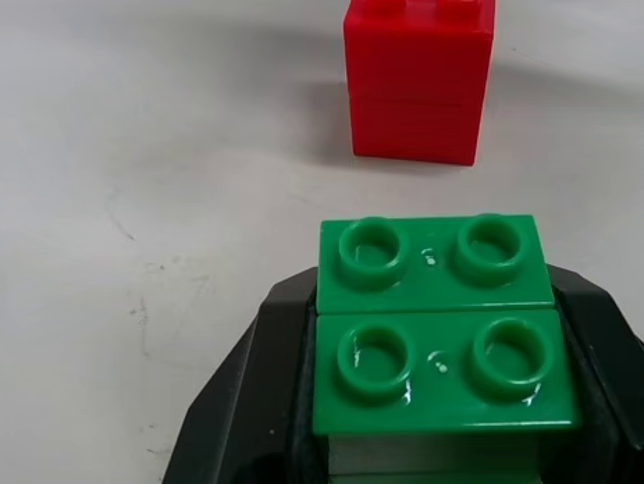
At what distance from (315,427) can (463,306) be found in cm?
2.5

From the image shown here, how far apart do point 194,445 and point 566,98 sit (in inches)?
5.06

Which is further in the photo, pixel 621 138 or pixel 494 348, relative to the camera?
pixel 621 138

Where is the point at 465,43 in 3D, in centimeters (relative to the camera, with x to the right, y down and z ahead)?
(2.9, -4.0, 10.8)

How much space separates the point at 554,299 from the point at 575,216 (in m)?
0.050

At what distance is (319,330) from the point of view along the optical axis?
0.074 meters

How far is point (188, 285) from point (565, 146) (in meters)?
0.095

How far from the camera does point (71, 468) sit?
0.099 m

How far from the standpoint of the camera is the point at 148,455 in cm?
9.7

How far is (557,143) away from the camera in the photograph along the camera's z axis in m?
0.133

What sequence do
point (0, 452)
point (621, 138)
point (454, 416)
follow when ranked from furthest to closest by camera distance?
point (621, 138) → point (0, 452) → point (454, 416)

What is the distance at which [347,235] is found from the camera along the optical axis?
0.079 m

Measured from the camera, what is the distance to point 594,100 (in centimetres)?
14.0

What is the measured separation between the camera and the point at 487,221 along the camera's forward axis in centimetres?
7.8

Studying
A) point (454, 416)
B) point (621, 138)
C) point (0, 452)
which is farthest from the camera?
point (621, 138)

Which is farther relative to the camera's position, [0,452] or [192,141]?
[192,141]

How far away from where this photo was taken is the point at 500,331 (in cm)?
6.8

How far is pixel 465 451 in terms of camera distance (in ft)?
0.224

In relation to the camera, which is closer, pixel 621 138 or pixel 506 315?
pixel 506 315

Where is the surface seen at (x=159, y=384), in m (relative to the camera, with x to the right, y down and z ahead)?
(-0.030, 0.027, 0.106)

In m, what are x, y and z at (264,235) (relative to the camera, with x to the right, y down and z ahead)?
(-0.013, -0.001, 0.126)
